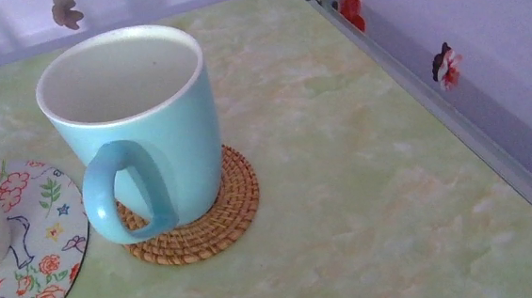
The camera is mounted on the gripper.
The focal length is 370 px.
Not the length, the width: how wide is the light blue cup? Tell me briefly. 72 mm, roughly.
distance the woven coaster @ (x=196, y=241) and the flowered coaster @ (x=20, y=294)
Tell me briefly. 115 mm or so.
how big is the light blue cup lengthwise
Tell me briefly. About 117 mm.
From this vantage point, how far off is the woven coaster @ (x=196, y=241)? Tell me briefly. The woven coaster @ (x=196, y=241) sits about 241 mm away.
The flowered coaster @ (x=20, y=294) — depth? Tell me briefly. That's 230 mm.
